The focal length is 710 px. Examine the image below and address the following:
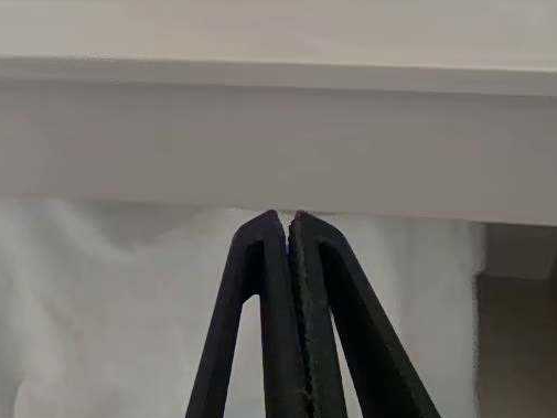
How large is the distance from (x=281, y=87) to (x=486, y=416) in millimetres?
564

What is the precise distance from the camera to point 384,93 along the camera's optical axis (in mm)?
383

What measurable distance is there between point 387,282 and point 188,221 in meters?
0.173

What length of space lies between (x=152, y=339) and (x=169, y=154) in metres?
0.296

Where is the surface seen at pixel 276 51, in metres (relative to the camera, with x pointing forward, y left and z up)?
(0.381, 0.003, 0.081)

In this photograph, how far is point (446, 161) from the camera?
0.413m

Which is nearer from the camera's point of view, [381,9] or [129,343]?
[381,9]

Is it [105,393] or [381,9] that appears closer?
[381,9]

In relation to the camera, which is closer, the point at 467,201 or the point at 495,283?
the point at 467,201

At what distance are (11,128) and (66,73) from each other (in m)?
0.059

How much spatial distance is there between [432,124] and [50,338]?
0.451 m

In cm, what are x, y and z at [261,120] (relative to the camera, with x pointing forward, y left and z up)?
(39.9, 1.1, 4.8)

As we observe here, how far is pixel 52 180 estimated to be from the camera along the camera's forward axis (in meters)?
0.441

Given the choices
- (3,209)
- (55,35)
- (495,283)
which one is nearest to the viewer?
(55,35)

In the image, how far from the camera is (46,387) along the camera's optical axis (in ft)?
2.327

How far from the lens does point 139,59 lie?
37.6 centimetres

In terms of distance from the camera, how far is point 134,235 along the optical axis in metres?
0.611

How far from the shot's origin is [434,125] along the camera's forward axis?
0.396 metres

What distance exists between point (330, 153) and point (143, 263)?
10.68 inches

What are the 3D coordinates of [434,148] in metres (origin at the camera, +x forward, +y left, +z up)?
(0.407, -0.084, 0.033)

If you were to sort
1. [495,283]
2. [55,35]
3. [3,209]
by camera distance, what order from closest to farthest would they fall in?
[55,35] < [3,209] < [495,283]

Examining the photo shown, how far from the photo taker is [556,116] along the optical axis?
0.389 m

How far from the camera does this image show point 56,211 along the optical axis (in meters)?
0.601
